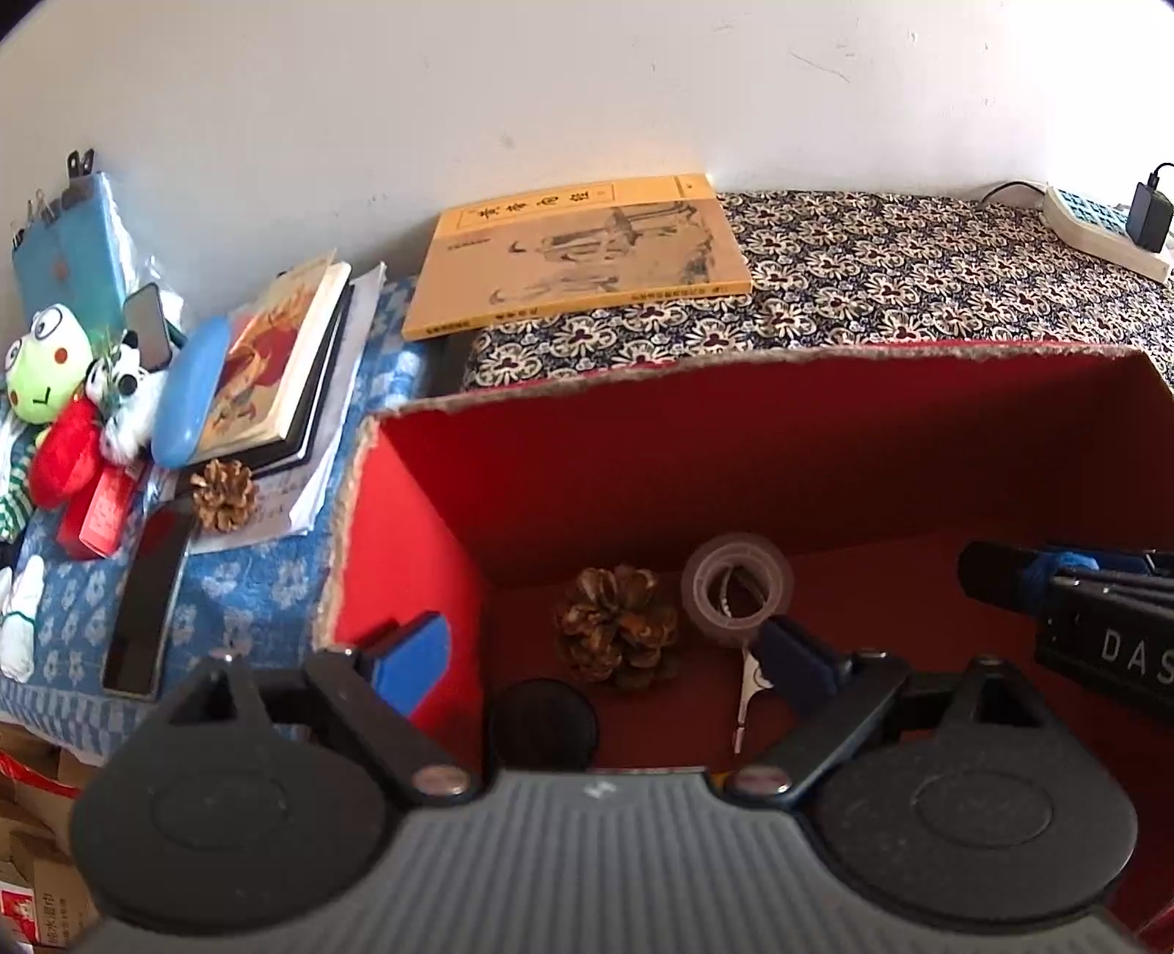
What width must the gripper clear to close on the pine cone in inches? Reply in plain English.
I'd say 1.8 in.
I'm wondering how far the open red box at pixel x=412, y=529 is from the pine cone at pixel x=617, y=624. In inches, please. Reply in plain English.
Around 3.1 in.
distance the blue case at pixel x=184, y=393 and the black phone at pixel x=147, y=610
In inches, please. Reply in plain English.
About 6.6 in apart.
Which is the more distant of the black phone and the blue case? Reply in plain English.
It's the blue case.
How far away from the viewer does the yellow book sit in inches? Reply in plain English.
About 14.9 in.
